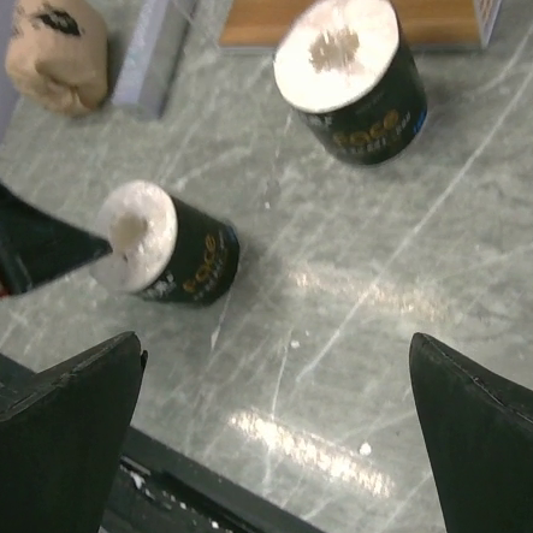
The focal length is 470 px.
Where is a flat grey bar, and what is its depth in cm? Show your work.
Position in the image: (155, 48)
Edge pixels: (127, 46), (177, 62)
Apparent size = sqrt((177 - 127)^2 + (62 - 46)^2) = 52 px
Real size: about 6.0 cm
Depth = focal length * real size / apparent size = 470 * 6.0 / 52 = 54.2 cm
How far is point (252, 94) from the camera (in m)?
0.513
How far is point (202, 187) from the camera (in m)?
0.514
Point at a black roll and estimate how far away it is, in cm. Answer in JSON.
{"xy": [355, 84], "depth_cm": 33.3}
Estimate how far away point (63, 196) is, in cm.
62.3
